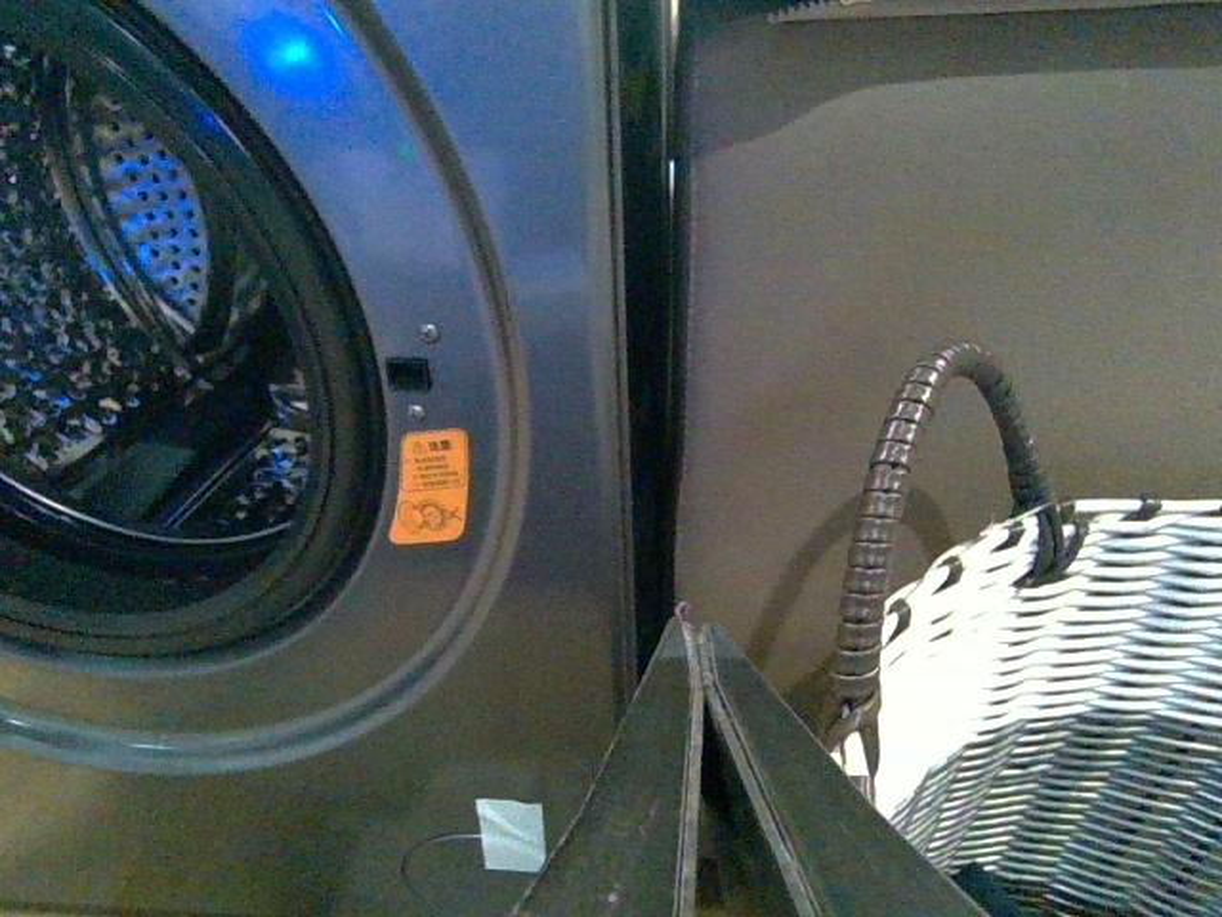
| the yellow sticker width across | 0.033 m. |
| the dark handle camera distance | 0.228 m. |
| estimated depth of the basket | 0.368 m. |
